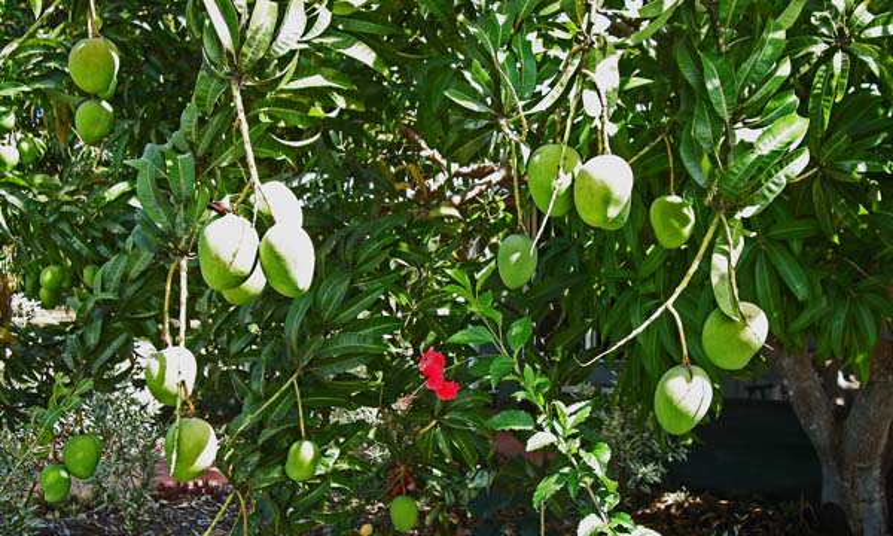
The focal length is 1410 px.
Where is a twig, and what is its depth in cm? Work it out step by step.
Pixel: (669, 300)
Endpoints: (588, 365), (719, 215)
Size in pixels = √((719 - 588)² + (365 - 215)²) = 199 px
True size ≈ 24.1 cm
Distance = focal length · true size / size in pixels = 1410 · 24.1 / 199 = 170.8 cm
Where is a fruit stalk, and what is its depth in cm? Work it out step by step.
Pixel: (560, 158)
Endpoints: (535, 247), (579, 79)
Size in pixels = √((579 - 535)² + (247 - 79)²) = 174 px
True size ≈ 22.0 cm
Distance = focal length · true size / size in pixels = 1410 · 22.0 / 174 = 178.3 cm
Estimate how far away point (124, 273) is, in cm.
255.1
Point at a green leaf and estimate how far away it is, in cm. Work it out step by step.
Pixel: (724, 267)
Endpoints: (724, 311), (731, 221)
Size in pixels = √((731 - 724)² + (311 - 221)²) = 90 px
True size ≈ 11.5 cm
Distance = focal length · true size / size in pixels = 1410 · 11.5 / 90 = 180.2 cm
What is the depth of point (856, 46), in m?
2.436
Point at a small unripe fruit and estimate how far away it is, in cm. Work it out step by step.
Pixel: (226, 252)
Endpoints: (218, 289), (235, 215)
Size in pixels = √((235 - 218)² + (289 - 215)²) = 76 px
True size ≈ 9.1 cm
Distance = focal length · true size / size in pixels = 1410 · 9.1 / 76 = 168.8 cm
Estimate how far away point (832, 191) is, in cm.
266.6
